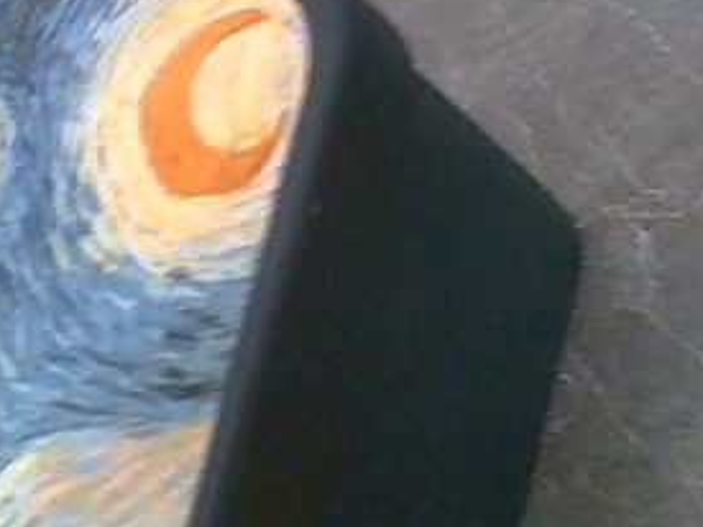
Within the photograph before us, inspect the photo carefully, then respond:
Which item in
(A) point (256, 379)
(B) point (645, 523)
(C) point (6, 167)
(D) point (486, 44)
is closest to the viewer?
(A) point (256, 379)

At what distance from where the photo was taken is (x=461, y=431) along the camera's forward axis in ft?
0.402

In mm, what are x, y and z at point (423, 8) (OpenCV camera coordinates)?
(13, -47, 184)

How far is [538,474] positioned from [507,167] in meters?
0.049

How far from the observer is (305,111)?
0.302 ft

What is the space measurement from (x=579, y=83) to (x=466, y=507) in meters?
0.073

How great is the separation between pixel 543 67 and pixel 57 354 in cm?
10.0

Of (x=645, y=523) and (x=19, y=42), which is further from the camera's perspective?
(x=645, y=523)

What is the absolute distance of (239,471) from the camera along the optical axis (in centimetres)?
8.6

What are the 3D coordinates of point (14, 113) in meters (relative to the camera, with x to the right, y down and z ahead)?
(-0.039, -0.017, 0.115)

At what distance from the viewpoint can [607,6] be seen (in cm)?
16.4

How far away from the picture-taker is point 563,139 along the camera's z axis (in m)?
0.162

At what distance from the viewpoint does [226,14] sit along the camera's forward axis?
0.329ft

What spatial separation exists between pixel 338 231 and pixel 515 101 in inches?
3.27

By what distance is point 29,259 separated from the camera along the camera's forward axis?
0.349 feet

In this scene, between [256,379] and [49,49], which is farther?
[49,49]

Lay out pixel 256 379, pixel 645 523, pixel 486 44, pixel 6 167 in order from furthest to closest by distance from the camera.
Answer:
pixel 486 44 > pixel 645 523 > pixel 6 167 > pixel 256 379

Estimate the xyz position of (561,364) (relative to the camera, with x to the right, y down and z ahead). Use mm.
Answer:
(31, 15, 152)

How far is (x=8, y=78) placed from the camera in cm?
11.7

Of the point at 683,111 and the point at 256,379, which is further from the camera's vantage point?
the point at 683,111

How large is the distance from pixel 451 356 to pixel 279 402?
0.108ft

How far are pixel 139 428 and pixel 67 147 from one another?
0.034 metres

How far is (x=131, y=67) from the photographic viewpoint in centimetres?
10.6
